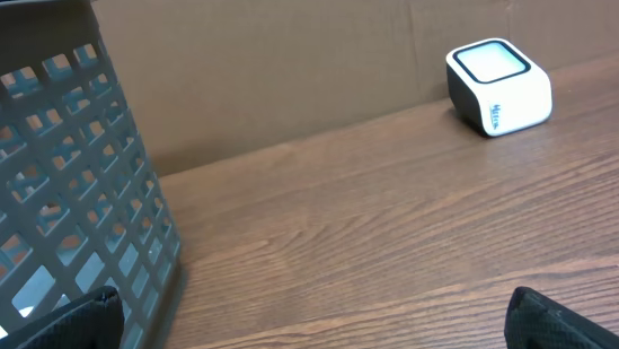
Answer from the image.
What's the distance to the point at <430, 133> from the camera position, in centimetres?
51.9 cm.
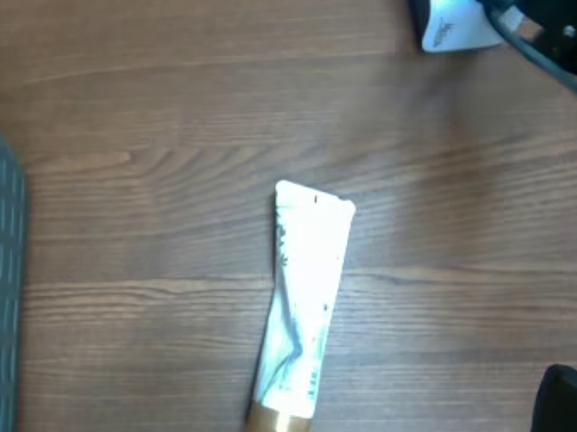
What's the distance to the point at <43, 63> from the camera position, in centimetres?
53.1 cm.
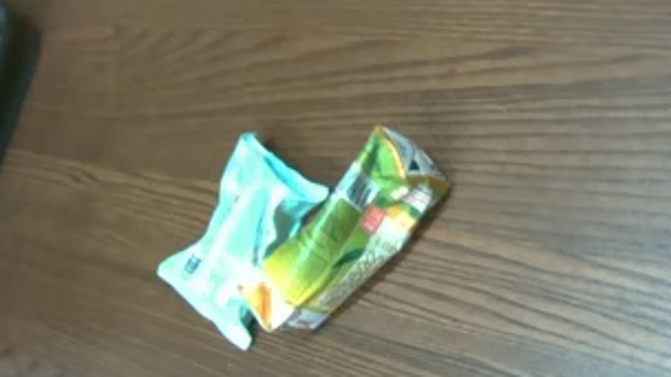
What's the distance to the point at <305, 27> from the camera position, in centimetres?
52.9 cm.
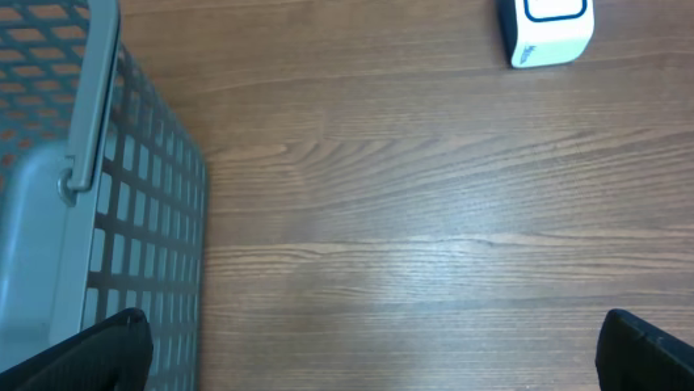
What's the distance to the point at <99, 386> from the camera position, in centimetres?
8.3 cm.
